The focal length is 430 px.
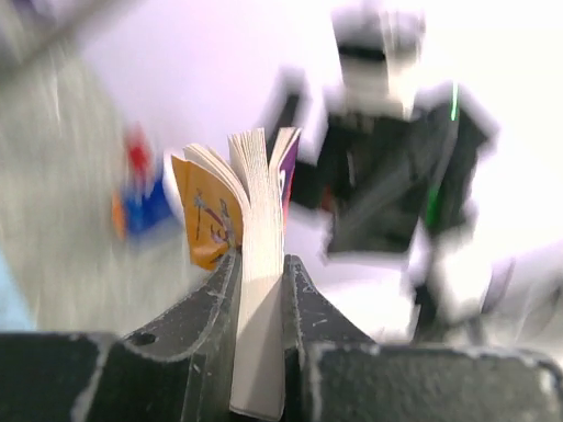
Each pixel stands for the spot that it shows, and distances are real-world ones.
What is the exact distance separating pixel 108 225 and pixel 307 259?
38.7cm

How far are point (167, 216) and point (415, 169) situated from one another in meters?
0.42

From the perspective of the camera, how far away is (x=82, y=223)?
22.86 inches

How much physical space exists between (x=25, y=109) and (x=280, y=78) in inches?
16.49

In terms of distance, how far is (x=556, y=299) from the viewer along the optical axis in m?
0.71

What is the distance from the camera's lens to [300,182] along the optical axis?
353mm

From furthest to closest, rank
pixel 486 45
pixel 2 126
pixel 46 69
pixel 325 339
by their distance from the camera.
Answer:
pixel 486 45 > pixel 46 69 > pixel 2 126 > pixel 325 339

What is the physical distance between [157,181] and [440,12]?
22.11 inches

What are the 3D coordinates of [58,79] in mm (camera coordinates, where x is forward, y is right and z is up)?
(709, -369, 218)

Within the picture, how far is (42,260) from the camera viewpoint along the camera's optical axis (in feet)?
1.60

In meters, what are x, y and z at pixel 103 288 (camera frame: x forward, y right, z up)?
(0.552, -0.229, -0.100)

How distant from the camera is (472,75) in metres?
0.76

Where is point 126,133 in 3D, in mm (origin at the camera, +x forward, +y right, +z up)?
(823, -296, 149)

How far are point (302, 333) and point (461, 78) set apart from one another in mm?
795

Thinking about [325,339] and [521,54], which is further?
[521,54]

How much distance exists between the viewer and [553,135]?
76.7 centimetres

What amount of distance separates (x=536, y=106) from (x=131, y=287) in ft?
2.45

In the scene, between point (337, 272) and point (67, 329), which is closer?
point (67, 329)

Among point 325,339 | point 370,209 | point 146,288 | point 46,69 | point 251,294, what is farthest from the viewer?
point 46,69

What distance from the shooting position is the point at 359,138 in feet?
1.10

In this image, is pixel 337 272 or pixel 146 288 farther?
pixel 337 272

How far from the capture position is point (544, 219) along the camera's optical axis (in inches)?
31.47

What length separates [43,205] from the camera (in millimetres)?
532
